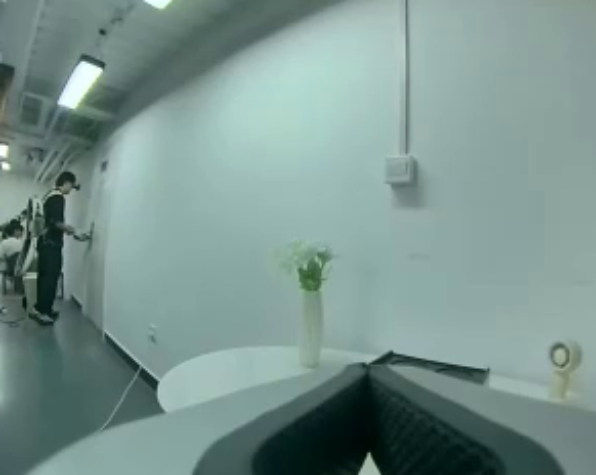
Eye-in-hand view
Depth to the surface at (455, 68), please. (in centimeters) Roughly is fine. about 82 cm
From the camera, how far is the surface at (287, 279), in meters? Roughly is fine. about 1.28 m
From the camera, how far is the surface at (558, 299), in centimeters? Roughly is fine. about 61 cm
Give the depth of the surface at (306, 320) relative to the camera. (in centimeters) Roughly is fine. about 84 cm
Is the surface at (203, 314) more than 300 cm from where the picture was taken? no
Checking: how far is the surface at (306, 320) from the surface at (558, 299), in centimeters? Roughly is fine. about 67 cm
